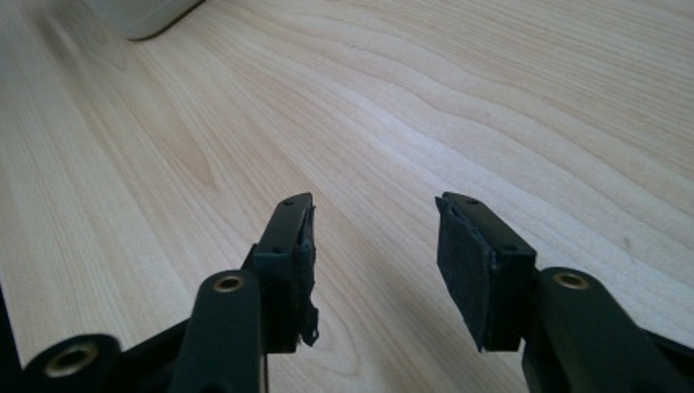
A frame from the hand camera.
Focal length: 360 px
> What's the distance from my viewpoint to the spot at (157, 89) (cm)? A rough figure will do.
Estimated at 24 cm.
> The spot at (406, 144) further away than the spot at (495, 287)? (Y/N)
Y
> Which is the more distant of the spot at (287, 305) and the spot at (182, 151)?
The spot at (182, 151) sits farther back.
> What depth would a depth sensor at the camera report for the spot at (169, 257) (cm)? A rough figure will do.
Roughly 17 cm from the viewpoint.
